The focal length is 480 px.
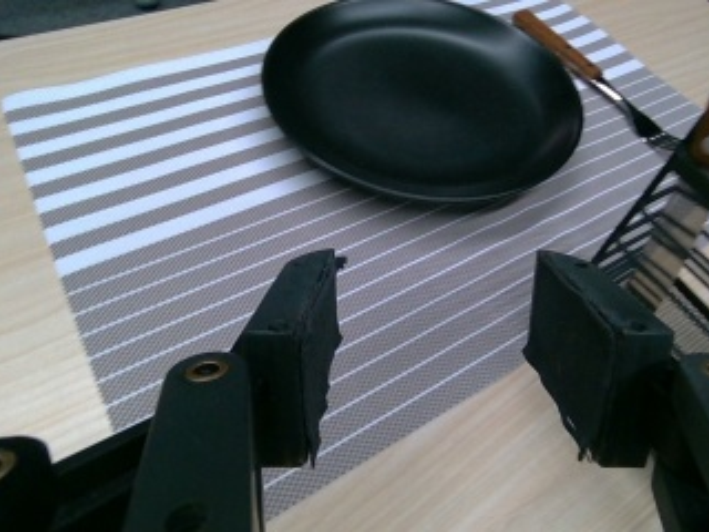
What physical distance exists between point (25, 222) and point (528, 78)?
1.075 feet

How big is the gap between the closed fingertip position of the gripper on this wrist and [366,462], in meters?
0.123

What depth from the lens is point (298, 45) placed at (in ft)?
1.100

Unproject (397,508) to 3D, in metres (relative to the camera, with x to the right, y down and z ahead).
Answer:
(0.018, 0.100, 0.197)

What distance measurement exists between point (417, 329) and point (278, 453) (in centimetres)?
16.8

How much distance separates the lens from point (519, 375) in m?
0.230

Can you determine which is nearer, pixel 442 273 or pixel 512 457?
pixel 512 457

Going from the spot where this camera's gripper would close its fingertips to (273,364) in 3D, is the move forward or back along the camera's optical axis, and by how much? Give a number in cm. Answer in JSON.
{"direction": "back", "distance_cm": 3.6}

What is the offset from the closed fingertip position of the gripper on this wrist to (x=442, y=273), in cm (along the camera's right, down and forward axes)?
(2.9, -0.3, 14.8)

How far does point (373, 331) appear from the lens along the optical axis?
0.789 feet

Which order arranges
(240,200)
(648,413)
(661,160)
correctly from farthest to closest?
1. (661,160)
2. (240,200)
3. (648,413)

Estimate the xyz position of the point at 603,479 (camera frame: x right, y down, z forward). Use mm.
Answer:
(111, 96, 204)

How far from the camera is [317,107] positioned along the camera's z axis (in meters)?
0.318

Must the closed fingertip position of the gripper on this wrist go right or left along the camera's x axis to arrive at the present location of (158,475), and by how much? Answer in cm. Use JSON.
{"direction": "left", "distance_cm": 4.1}

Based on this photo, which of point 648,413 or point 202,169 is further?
point 202,169

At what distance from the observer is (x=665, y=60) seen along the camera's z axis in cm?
39.1

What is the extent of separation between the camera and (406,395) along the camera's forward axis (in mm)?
223

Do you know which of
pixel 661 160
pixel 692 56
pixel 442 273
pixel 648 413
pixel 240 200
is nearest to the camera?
pixel 648 413

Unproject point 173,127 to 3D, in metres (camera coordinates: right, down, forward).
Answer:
(-0.113, -0.087, 0.314)

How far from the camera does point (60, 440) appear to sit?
0.209 meters

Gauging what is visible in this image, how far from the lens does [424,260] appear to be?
0.869ft

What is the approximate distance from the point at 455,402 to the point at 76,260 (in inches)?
7.97

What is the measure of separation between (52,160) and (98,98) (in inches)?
2.29

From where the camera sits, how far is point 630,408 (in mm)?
70

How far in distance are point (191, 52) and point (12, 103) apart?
0.117 metres

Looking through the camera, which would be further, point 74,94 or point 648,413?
point 74,94

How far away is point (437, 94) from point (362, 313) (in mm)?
180
